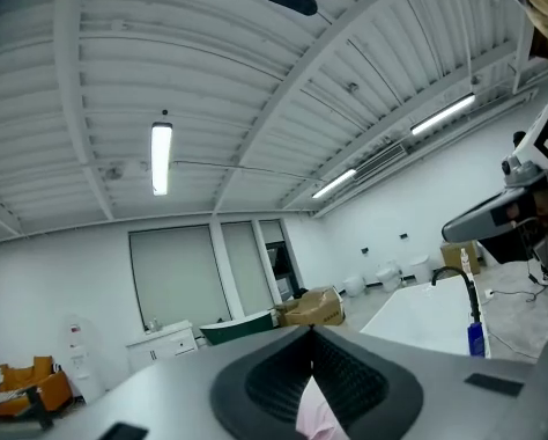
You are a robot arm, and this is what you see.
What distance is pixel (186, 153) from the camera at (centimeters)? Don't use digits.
two hundred twenty centimetres
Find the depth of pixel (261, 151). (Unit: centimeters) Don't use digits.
two hundred fifty-nine centimetres
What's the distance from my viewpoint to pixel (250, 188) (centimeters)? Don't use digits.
three hundred forty-eight centimetres
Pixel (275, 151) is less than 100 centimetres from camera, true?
nope
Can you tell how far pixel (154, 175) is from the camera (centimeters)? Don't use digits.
one hundred eighty-nine centimetres
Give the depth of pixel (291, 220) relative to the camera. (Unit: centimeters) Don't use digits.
four hundred seventy-four centimetres
